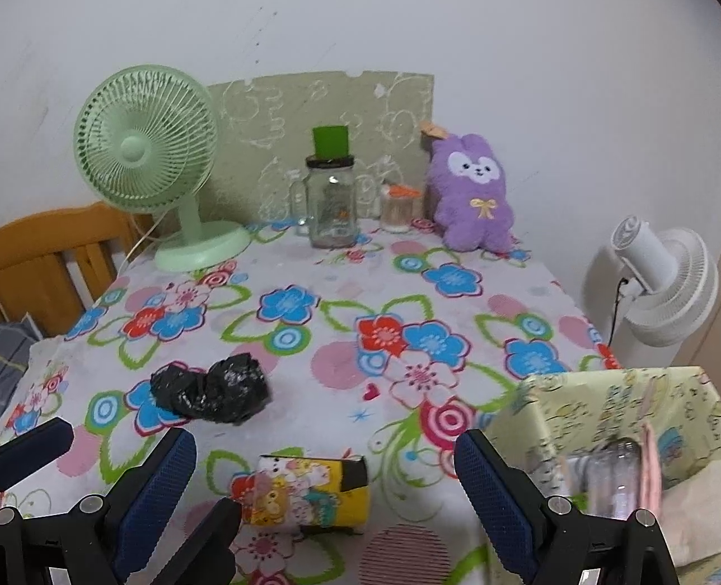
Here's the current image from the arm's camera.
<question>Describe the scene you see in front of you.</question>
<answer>I see a table covered with a colorful floral cloth, with a pale green fan, a glass jar with a handle and a purple plush toy toward the back. Nearer to me are a crumpled black bundle, a small yellow item printed with cartoon characters, and an open patterned container holding some items. A white fan is off to the right, and part of a wooden chair or similar piece of furniture shows on the left.</answer>
<question>Could you work out the distance between the yellow packet at pixel (308,492) and the point at pixel (602,402)? Answer in mm.</question>
<answer>196</answer>
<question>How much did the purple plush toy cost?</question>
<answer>I can't tell from the photo.</answer>
<question>In terms of distance to the camera, which is greater: the point at pixel (602,402) or the purple plush at pixel (473,201)?</question>
<answer>purple plush</answer>
<question>Measure the straight-line distance from the purple plush at pixel (473,201) to the black bag at pixel (210,387). Answer in mm.</question>
<answer>448</answer>
